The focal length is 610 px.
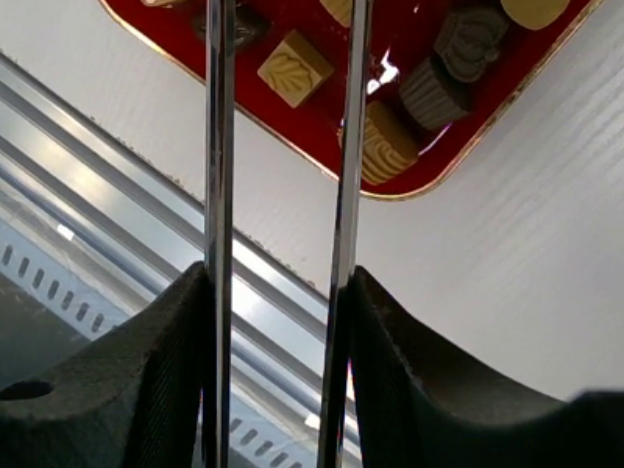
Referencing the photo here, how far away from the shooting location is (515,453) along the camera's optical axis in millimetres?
46

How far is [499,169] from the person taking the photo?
0.791 ft

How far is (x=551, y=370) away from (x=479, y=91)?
13.6 centimetres

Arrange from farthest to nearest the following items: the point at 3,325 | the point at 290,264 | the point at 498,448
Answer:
the point at 3,325
the point at 290,264
the point at 498,448

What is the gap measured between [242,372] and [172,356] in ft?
0.84

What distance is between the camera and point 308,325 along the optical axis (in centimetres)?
30.9

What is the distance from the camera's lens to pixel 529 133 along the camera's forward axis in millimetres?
231

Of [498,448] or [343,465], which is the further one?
[343,465]

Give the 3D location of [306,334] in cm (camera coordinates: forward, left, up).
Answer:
(31.3, 0.3, -5.1)

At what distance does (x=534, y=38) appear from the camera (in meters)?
0.20

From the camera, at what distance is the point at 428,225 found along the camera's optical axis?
0.26 metres

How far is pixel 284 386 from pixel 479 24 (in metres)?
0.21

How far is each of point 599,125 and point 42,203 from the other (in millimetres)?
271

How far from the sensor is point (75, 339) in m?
0.37

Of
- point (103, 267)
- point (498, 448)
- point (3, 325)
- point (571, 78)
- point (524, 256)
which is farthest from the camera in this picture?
point (3, 325)

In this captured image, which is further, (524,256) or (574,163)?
(524,256)

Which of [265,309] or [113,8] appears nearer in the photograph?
[113,8]

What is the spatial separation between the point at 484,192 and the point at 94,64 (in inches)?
7.19

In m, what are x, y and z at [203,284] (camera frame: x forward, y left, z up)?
(0.126, 0.022, -0.010)

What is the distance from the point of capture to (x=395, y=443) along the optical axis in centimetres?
7.6

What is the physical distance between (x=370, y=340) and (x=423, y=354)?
0.46 inches

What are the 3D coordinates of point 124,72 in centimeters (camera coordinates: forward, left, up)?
(27.1, 8.6, 7.4)

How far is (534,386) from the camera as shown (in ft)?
0.94
